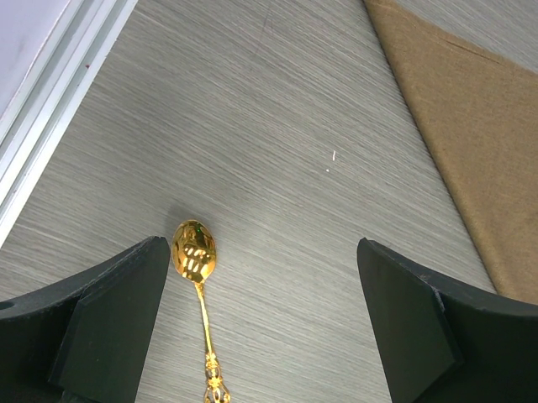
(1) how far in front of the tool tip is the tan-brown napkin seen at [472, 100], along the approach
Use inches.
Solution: Approx. 10.2 in.
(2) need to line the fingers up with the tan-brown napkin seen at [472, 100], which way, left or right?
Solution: Going by the photo, right.
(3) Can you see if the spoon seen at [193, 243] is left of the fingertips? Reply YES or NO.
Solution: YES
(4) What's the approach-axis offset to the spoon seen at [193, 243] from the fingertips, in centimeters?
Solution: Still 7.7 cm.
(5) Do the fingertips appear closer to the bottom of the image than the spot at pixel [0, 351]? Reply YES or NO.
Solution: NO.
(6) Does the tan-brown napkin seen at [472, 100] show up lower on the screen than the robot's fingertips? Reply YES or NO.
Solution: NO.
